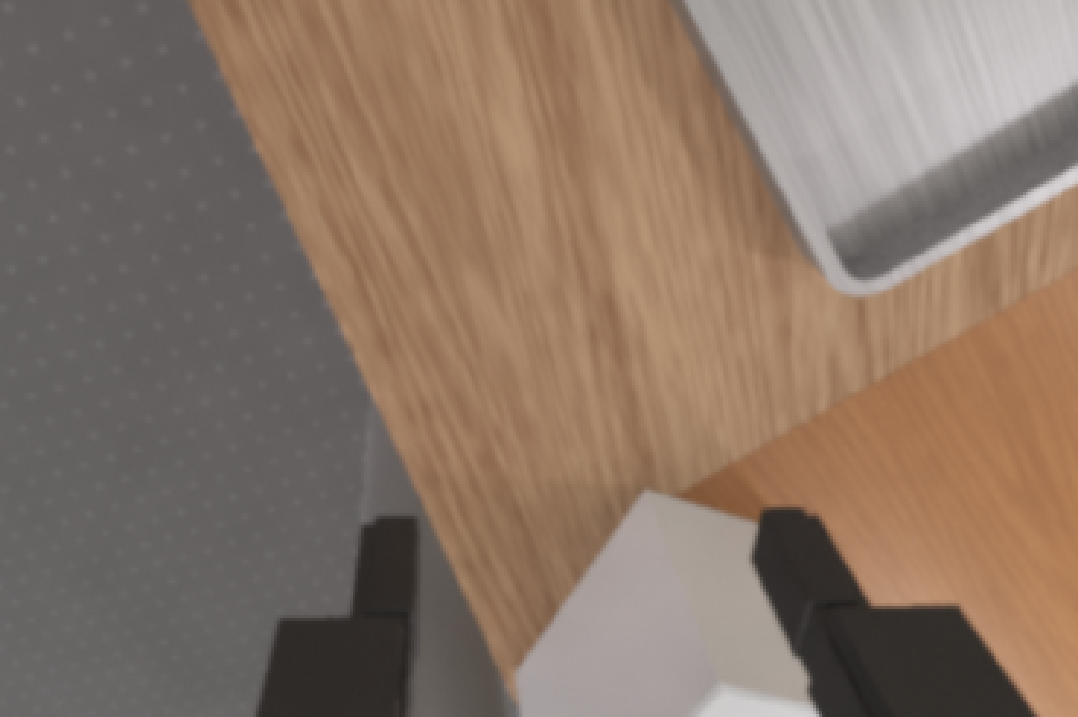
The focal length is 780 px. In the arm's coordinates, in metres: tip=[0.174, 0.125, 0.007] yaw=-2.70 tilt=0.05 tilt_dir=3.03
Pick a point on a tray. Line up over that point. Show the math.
Tray: at (942, 10)
Spot straight below the gripper: (532, 335)
Gap right in the image ≈ 0.092 m
Gap up in the image ≈ 0.086 m
Image right, in the arm's axes = (cos(yaw), sin(yaw)) = (cos(-2.70), sin(-2.70)) = (-0.904, -0.427)
Image up, in the arm's axes = (-sin(yaw), cos(yaw)) = (0.427, -0.904)
Move = gap right × image right + gap up × image up = 0.092 × (-0.904, -0.427) + 0.086 × (0.427, -0.904) = (-0.046, -0.117) m
Goal = tip + move = (0.174, 0.125) + (-0.046, -0.117) = (0.128, 0.008) m
Distance to move = √((-0.046)² + (-0.117)²) = 0.126 m
Lined up to begin with (within 0.02 m)? 0.126 ≥ 0.02, so no
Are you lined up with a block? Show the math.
Block: at (668, 695)
Spot straight below the gripper: (532, 335)
Gap right in the image ≈ 0.032 m
Gap up in the image ≈ -0.078 m
Image right, in the arm's axes = (cos(yaw), sin(yaw)) = (cos(-2.70), sin(-2.70)) = (-0.904, -0.427)
Image up, in the arm's axes = (-sin(yaw), cos(yaw)) = (0.427, -0.904)
Move = gap right × image right + gap up × image up = 0.032 × (-0.904, -0.427) + (-0.078) × (0.427, -0.904) = (-0.062, 0.057) m
Goal = tip + move = (0.174, 0.125) + (-0.062, 0.057) = (0.112, 0.182) m
Distance to move = √((-0.062)² + 0.057²) = 0.084 m
Lined up (within 0.02 m)? 0.084 ≥ 0.02, so no
